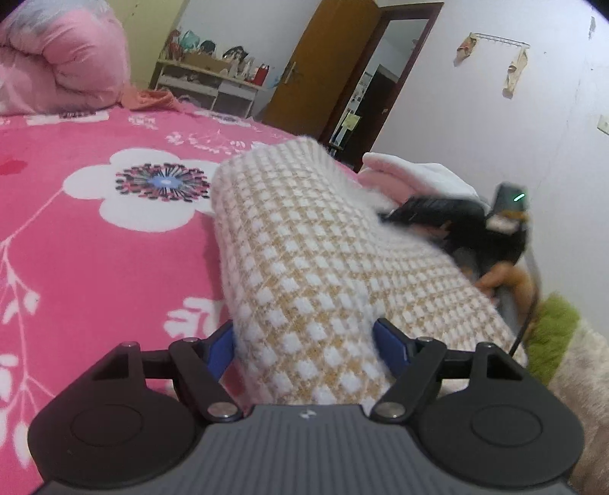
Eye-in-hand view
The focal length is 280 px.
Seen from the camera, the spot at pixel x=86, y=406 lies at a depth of 0.048 m.
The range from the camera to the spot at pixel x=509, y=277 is 0.230 m.
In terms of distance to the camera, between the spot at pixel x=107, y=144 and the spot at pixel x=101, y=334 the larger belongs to the spot at pixel x=107, y=144.
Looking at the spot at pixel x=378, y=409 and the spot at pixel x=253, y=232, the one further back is the spot at pixel x=253, y=232.
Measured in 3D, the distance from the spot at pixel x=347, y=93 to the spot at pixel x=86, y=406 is 2.884 m.
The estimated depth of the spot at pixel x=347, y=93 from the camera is 2.380 m.
